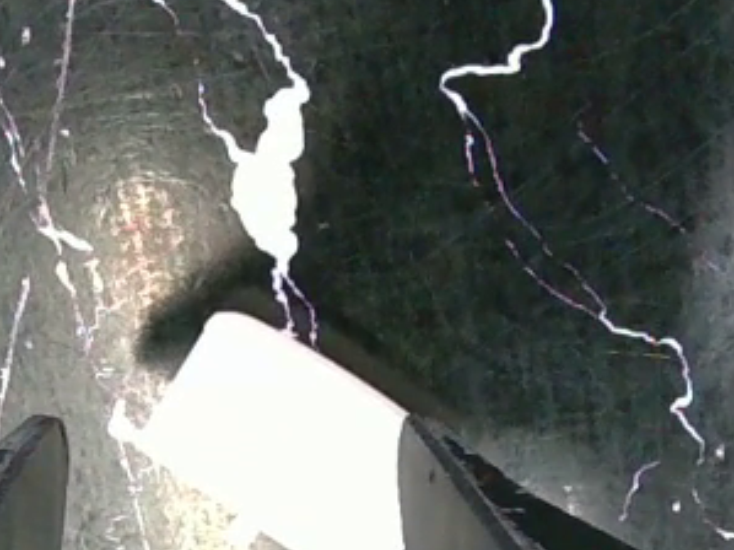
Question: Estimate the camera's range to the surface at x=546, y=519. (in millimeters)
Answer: roughly 103 mm

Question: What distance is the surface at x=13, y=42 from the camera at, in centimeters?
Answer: roughly 15.3 cm

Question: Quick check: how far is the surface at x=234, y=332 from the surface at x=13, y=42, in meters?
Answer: roughly 0.060 m

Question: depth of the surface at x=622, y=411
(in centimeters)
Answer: roughly 15.7 cm

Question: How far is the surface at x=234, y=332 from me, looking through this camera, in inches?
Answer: roughly 6.4 in

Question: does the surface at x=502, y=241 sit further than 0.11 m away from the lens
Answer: yes

